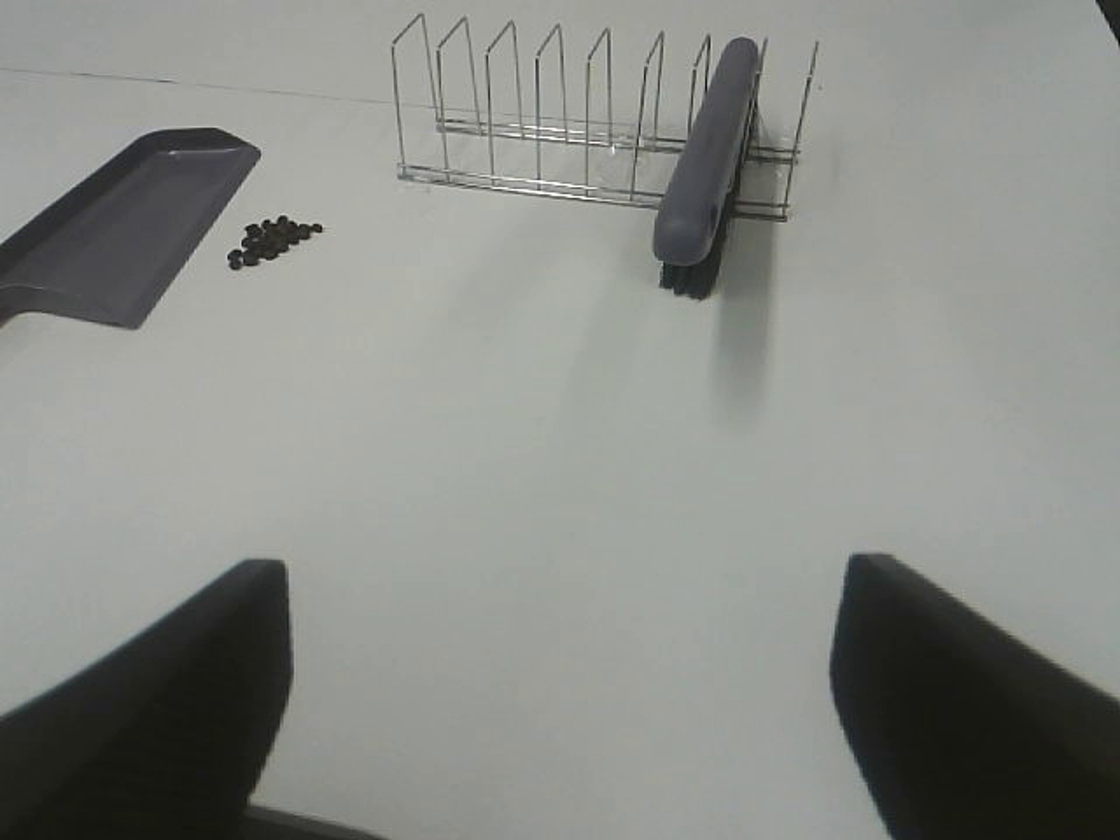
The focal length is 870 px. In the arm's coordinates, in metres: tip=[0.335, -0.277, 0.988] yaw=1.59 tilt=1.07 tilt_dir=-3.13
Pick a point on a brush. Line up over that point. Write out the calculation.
Brush: at (709, 149)
Where the gripper would land: below the image
Offset right in the image ≈ 0.093 m
Offset up in the image ≈ 0.369 m
Image right, in the arm's axes = (cos(yaw), sin(yaw)) = (cos(1.59), sin(1.59)) = (-0.019, 1.000)
Image up, in the arm's axes = (-sin(yaw), cos(yaw)) = (-1.000, -0.019)
Move = offset right × image right + offset up × image up = 0.093 × (-0.019, 1.000) + 0.369 × (-1.000, -0.019) = (-0.371, 0.086) m
Target = tip + move = (0.335, -0.277) + (-0.371, 0.086) = (-0.036, -0.191) m
Length of the move = √((-0.371)² + 0.086²) = 0.381 m
Lined up to begin with (within 0.02 m)? 0.381 ≥ 0.02, so no
